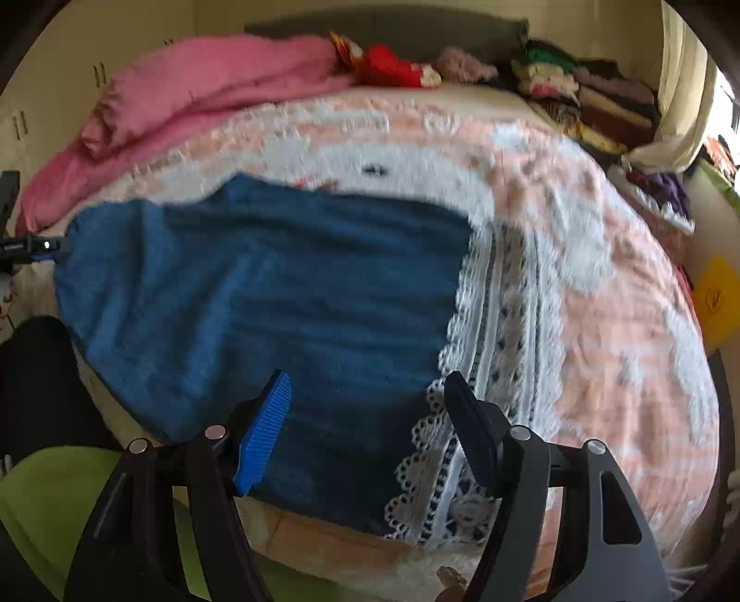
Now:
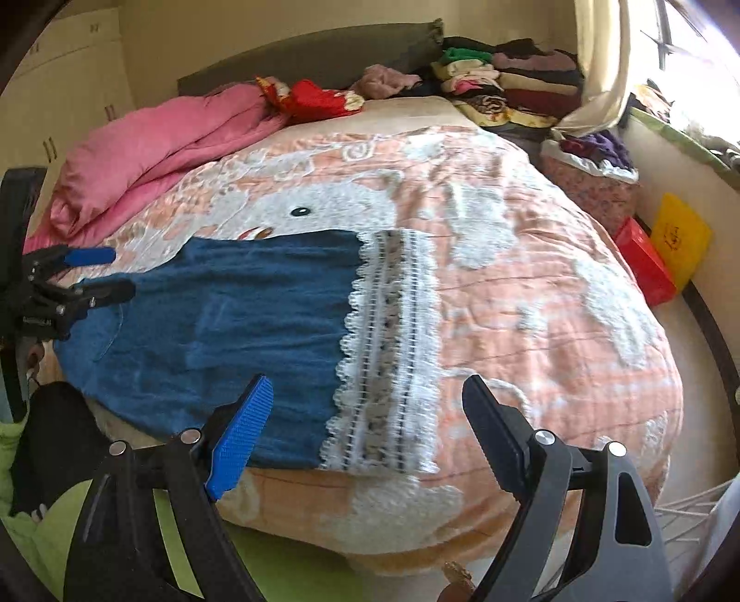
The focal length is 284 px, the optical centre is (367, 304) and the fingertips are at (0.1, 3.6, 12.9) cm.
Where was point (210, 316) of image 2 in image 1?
[247, 272]
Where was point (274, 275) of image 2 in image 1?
[344, 238]
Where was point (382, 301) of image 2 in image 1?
[494, 311]
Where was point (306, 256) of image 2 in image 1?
[393, 226]
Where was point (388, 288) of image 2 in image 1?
[504, 296]
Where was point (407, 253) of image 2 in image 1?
[530, 256]
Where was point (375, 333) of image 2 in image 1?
[485, 353]
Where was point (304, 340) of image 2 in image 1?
[381, 340]
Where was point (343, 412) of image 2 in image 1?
[423, 454]
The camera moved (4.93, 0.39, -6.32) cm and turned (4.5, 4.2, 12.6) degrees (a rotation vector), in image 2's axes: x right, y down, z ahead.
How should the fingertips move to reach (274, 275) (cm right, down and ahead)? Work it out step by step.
Match in image 1: (344, 238)
Lens distortion: too large to triangulate
Estimated depth ≈ 25.5 cm
Right of the camera ≈ -8.8 cm
Down from the camera ≈ -2.7 cm
From the fingertips = (right, down, depth) - fingertips = (-8.8, -2.7, 25.5) - (0.1, 3.6, 12.9) = (-8.9, -6.3, 12.6) cm
Between the fingers? no
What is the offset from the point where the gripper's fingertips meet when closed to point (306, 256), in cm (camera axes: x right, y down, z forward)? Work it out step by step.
Match in image 1: (393, 226)
Lens distortion: small
Without the rotation = (393, 226) rotated by (-4.5, -4.2, -12.6) degrees = (357, 248)
Disparity in x = 357 - 306 = 51 px
Pixels from centre = 357 - 367 = -10 px
Depth = (focal length * move right - pixels from centre * move ahead) / disparity = (284 * 4.93 - (-10) * (-6.32)) / 51 = (1400.12 - 63.2) / 51 = 1336.92 / 51 = 26.2 cm
Right of the camera ≈ -5.8 cm
Down from the camera ≈ -4.5 cm
From the fingertips = (right, down, depth) - fingertips = (-5.8, -4.5, 26.2) - (0.1, 3.6, 12.9) = (-5.9, -8.1, 13.3) cm
Between the fingers? no
